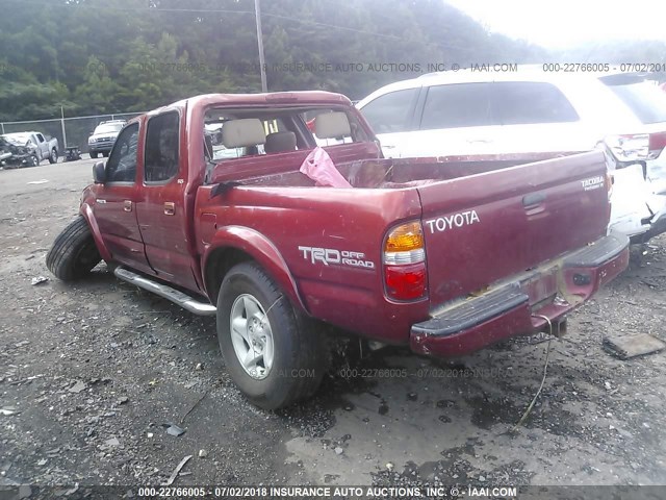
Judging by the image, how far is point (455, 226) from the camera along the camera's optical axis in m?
2.27

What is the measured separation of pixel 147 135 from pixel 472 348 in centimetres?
293

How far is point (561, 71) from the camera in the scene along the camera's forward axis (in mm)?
5164

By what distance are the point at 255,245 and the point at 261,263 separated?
10 cm

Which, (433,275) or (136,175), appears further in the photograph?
(136,175)

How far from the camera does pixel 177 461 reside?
2621 millimetres

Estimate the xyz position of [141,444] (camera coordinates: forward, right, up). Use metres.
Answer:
(2.77, -1.01, -1.02)

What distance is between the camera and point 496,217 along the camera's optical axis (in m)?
2.44

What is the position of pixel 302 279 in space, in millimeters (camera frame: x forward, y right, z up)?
(2561, -149, -144)

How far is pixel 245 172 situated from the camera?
3.52 meters

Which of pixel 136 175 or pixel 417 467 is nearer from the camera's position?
pixel 417 467

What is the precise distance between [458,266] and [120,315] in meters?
3.33

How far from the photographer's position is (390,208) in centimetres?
214

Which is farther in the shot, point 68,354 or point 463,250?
point 68,354

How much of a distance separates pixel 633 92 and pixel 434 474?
13.3ft

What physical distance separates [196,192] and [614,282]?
12.0ft

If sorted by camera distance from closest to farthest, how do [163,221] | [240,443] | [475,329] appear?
[475,329] < [240,443] < [163,221]

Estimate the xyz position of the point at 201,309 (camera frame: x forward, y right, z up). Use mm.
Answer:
(3398, -849, -386)

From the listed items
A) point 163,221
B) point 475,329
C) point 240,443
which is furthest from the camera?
point 163,221

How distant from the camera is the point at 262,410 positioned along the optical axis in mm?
3014

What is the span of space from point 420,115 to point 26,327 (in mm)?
4480

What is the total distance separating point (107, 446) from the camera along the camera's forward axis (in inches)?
109

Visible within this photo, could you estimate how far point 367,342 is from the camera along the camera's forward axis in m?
2.60
